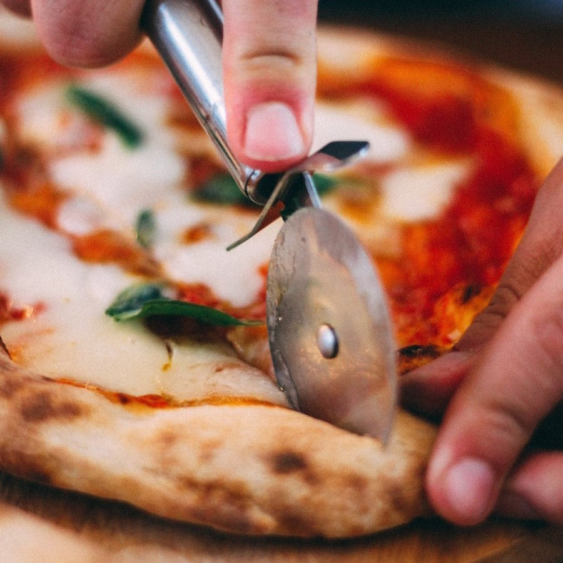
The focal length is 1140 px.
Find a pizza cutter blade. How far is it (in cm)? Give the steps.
Position in the image: (331, 326)
Opposite edges: (299, 209), (360, 433)
Span in pixels = sqrt((360 - 299)**2 + (433 - 209)**2) = 232 px
Physical span ~ 5.5 cm
Distance from the camera = focal length * physical span / span in pixels = 1140 * 5.5 / 232 = 27.0 cm
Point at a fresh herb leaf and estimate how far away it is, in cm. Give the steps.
Position in the image: (166, 307)
Opposite edges: (116, 299), (262, 322)
Span in pixels = sqrt((262 - 116)**2 + (322 - 299)**2) = 148 px
Physical span ~ 4.1 cm
Distance from the camera = focal length * physical span / span in pixels = 1140 * 4.1 / 148 = 31.6 cm
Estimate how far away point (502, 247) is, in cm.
38.1
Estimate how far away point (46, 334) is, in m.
0.32
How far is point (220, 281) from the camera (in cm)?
35.1
